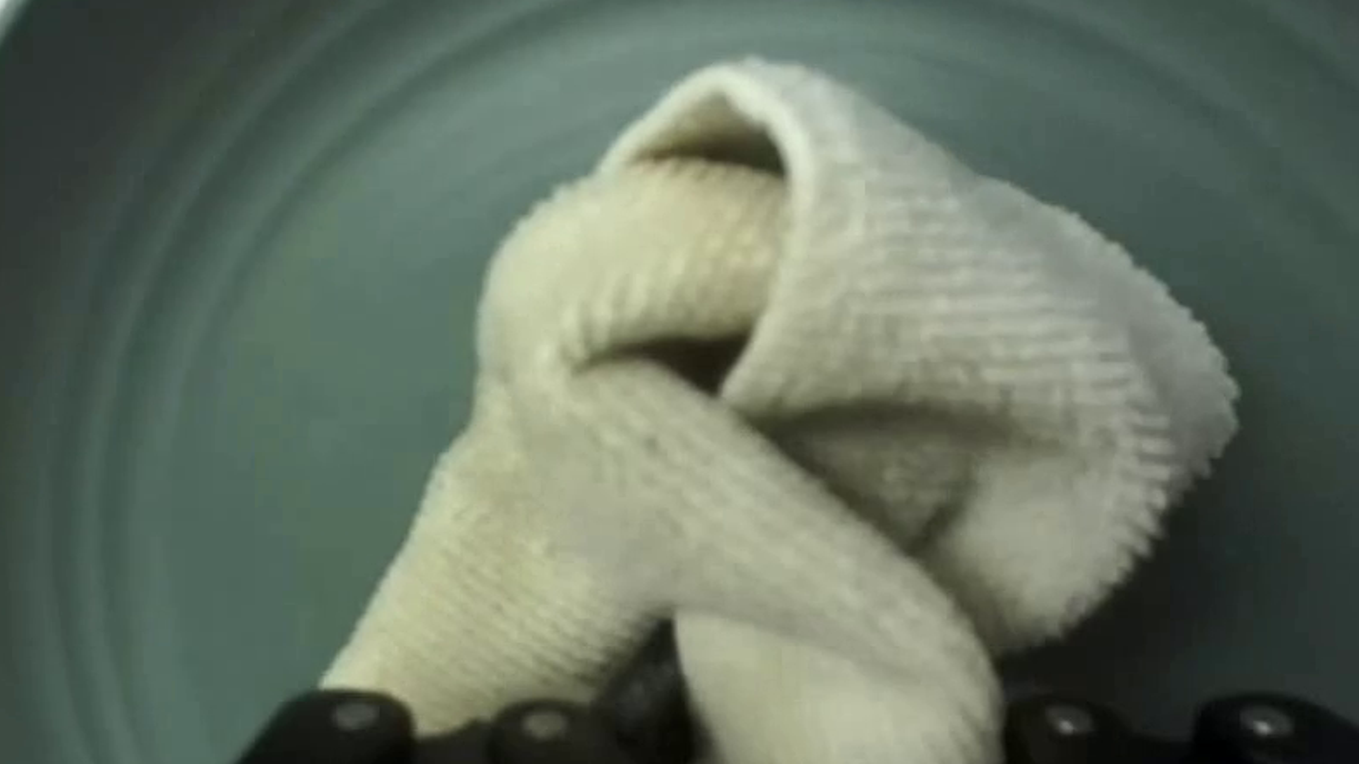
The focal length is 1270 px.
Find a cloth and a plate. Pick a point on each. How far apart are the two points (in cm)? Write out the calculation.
Cloth: at (855, 404), depth: about 12.8 cm
Plate: at (1271, 63), depth: about 14.6 cm
Offset in the image plane: about 6.7 cm
Depth offset = 14.6 - 12.8 = 1.8 cm
Distance = sqrt(offset in the image plane^2 + depth offset^2) = sqrt(6.7^2 + 1.8^2) = 6.9 cm
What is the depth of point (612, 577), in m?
0.14
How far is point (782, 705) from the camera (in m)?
0.13
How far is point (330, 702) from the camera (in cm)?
13.1
